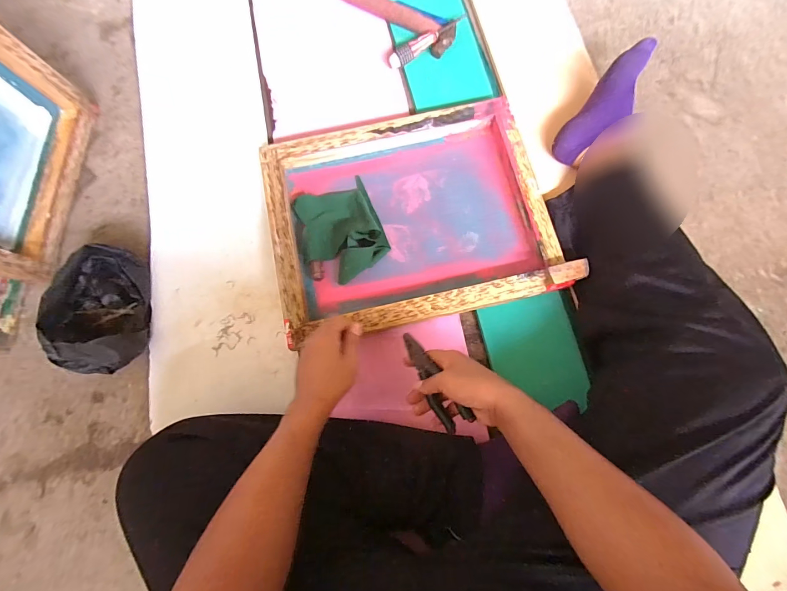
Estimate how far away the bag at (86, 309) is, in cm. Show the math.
Opposite edges: (91, 243), (91, 374)
Actual size parallel to the image plane ≈ 20.9 cm
Apparent size = 374 − 243 = 131 px
Focal length ≈ 370 px
Distance from the camera = focal length × actual size ÷ apparent size = 370 × 20.9 ÷ 131 = 59.0 cm
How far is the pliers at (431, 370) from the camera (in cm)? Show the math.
Opposite edges: (407, 332), (468, 422)
Actual size parallel to the image plane ≈ 15.0 cm
Apparent size = √((468 − 407)² + (422 − 332)²) = 109 px
Distance from the camera = focal length × actual size ÷ apparent size = 370 × 15.0 ÷ 109 = 50.9 cm
